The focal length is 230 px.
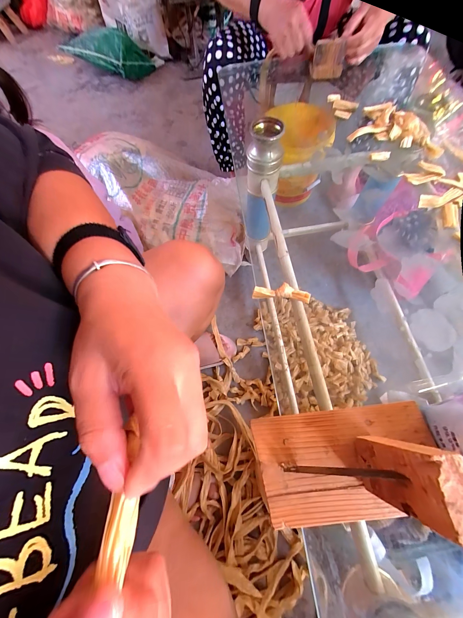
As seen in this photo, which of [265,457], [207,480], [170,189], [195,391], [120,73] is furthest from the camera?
[120,73]

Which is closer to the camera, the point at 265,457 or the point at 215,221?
the point at 265,457

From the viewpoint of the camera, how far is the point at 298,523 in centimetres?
20.3

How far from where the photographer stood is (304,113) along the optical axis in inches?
32.94

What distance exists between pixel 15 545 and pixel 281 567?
636 millimetres

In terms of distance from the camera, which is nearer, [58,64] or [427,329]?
[427,329]

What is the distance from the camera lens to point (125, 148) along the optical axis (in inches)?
33.07

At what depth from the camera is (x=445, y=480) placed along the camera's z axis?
13.3 centimetres

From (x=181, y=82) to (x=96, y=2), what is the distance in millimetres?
494

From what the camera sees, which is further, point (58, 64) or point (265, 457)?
point (58, 64)

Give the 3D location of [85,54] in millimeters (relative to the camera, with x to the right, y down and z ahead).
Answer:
(-757, -1319, 1217)

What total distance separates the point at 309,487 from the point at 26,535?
8.29 inches

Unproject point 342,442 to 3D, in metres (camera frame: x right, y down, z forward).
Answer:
(0.106, 0.128, 0.224)

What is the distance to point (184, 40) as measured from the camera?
1199mm

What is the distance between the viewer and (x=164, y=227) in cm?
77.9

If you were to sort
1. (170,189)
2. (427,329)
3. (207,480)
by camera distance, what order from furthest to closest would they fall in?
(170,189), (207,480), (427,329)

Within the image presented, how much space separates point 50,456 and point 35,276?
130 millimetres

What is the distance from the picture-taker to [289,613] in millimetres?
520

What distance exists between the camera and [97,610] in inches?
3.91

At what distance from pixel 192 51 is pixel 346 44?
3.922 feet

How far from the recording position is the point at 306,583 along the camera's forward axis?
1.787ft

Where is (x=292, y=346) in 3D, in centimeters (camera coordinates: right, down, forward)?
(18.4, 11.2, 70.5)

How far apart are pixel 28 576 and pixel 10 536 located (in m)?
0.027
